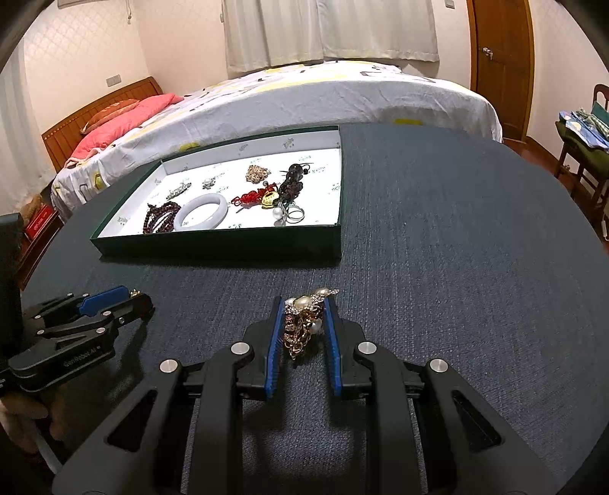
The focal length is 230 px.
The range offset of the spot at 204,281 beyond the spot at 424,284 is 34 millimeters.
The distance between the lens and the spot at 465,230 is 179 millimeters.
Looking at the spot at 241,185 and the spot at 353,118, what sits nearer the lens is the spot at 241,185.
The estimated depth of the spot at 465,374 from the camera is 102 millimeters.
In the real scene, the spot at 465,374 and the spot at 232,122 are separated by 634 millimeters, point to point.
The Euclidean distance from the spot at 241,185 to the spot at 204,281 measures 144 millimeters.
Straight-line distance, the spot at 353,118 to the spot at 465,230: 399 millimeters.
